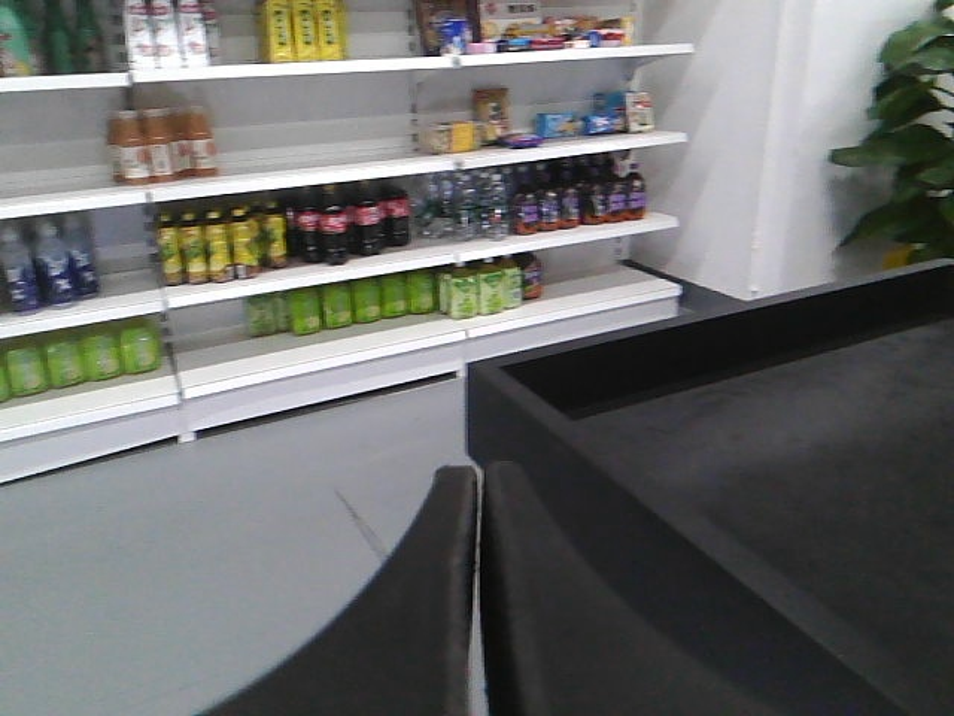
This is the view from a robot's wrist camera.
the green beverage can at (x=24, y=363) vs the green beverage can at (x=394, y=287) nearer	the green beverage can at (x=24, y=363)
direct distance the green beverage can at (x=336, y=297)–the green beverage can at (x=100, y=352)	72.4 centimetres
